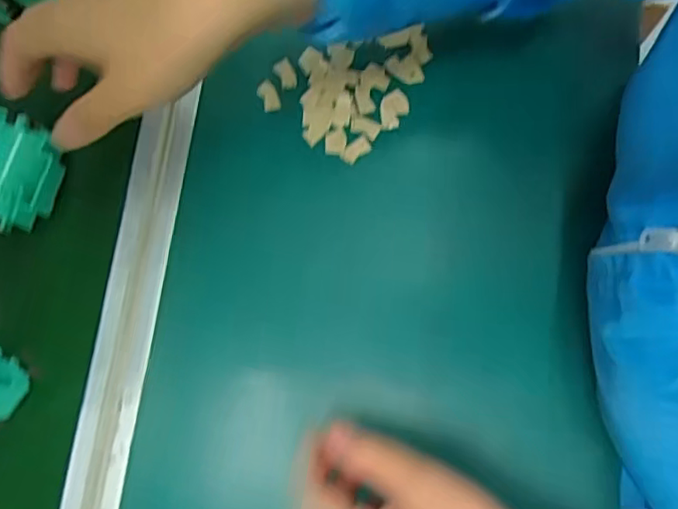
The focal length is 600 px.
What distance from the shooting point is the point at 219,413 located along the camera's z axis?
2.323 feet

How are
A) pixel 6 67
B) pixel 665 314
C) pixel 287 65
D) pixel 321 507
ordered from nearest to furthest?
pixel 665 314
pixel 321 507
pixel 6 67
pixel 287 65

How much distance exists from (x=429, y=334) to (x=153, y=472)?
1.167 ft

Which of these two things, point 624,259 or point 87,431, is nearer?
point 624,259

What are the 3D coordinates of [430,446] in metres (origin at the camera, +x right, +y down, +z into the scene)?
(0.117, 0.244, 0.764)

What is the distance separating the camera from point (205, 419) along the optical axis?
0.70m

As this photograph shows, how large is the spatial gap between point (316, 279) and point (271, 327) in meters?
0.08

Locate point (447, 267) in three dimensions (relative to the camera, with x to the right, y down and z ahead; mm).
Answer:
(127, 15, 702)

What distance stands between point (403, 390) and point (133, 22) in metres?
0.58

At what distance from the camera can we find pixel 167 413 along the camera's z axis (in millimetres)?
687

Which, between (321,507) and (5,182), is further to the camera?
(5,182)

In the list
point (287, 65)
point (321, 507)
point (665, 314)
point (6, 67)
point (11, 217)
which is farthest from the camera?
point (287, 65)

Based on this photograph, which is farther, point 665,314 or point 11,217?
point 11,217

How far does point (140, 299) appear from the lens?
40.1cm

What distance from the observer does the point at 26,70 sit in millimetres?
329

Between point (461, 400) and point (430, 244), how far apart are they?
21.7 centimetres

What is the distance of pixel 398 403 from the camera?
29.98 inches

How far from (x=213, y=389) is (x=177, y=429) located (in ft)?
0.19

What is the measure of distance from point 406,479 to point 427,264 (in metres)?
0.43

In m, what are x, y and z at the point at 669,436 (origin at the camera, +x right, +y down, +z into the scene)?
(0.136, 0.075, 0.247)

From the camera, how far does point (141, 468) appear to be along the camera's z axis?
0.67 meters

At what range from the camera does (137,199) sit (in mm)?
398

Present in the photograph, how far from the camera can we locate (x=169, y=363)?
26.45 inches
